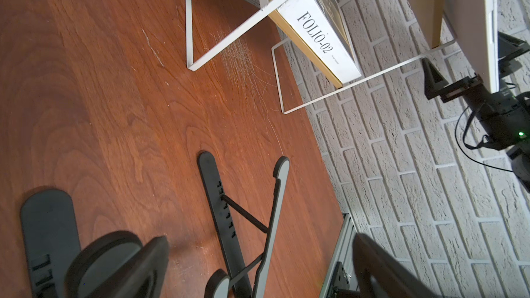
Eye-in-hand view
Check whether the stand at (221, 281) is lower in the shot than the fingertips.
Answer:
Yes
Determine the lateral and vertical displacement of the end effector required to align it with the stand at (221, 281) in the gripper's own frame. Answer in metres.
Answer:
Left by 0.04 m and down by 0.10 m
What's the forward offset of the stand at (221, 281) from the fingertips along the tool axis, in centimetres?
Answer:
4 cm
